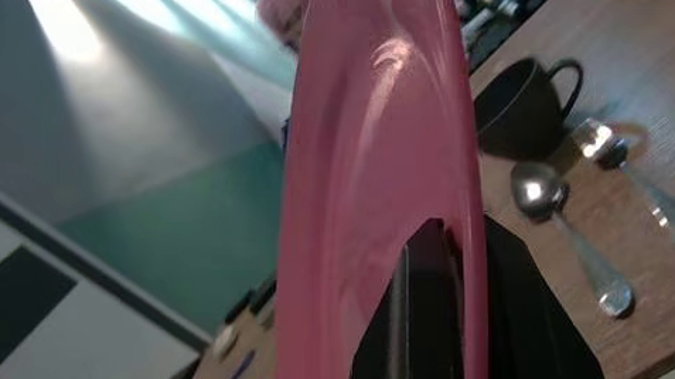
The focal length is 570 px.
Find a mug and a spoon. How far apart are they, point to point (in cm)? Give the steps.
Mug: pixel (520, 113), depth: about 44.8 cm
Spoon: pixel (538, 187), depth: about 42.2 cm
Gap across the image: about 5.7 cm
Depth gap = 44.8 - 42.2 = 2.6 cm
Total distance = sqrt(gap across the image^2 + depth gap^2) = sqrt(5.7^2 + 2.6^2) = 6.3 cm
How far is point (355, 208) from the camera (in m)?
0.190
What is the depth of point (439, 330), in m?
0.074
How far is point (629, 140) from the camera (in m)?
0.397
